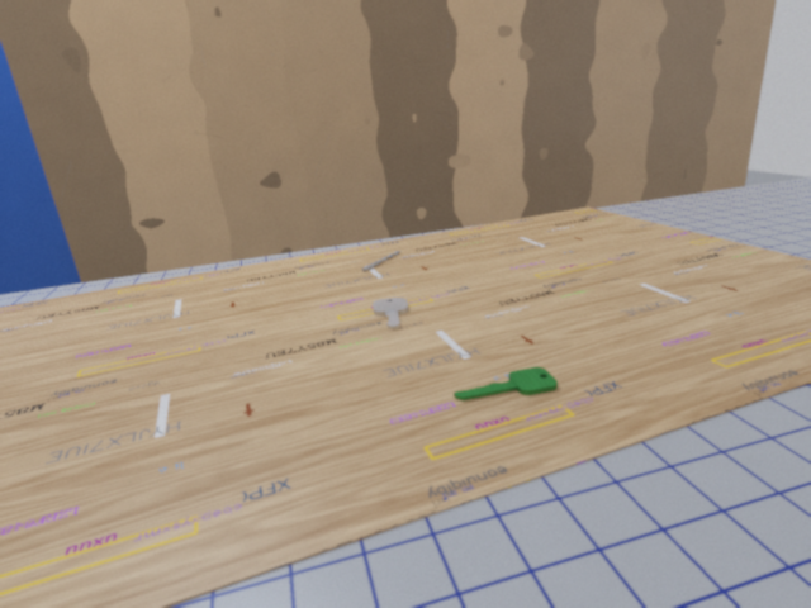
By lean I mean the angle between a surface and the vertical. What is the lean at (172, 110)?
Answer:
Approx. 0°.
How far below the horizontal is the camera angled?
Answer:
Approx. 22°.
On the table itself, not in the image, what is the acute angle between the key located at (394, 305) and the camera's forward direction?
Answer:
Approx. 3°.
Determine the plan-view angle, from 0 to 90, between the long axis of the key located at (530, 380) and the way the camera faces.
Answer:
Approx. 79°.
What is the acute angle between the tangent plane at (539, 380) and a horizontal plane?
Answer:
Approx. 2°.
